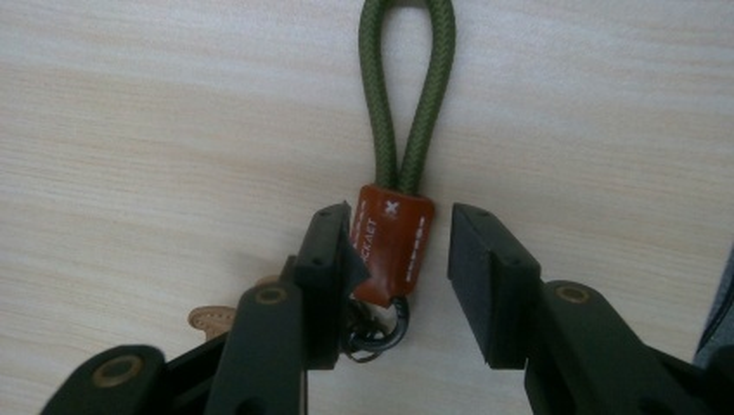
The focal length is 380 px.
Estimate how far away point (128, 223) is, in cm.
14.9
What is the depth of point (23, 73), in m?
0.143
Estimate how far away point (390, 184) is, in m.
0.124
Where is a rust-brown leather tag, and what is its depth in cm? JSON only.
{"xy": [393, 248], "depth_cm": 12.2}
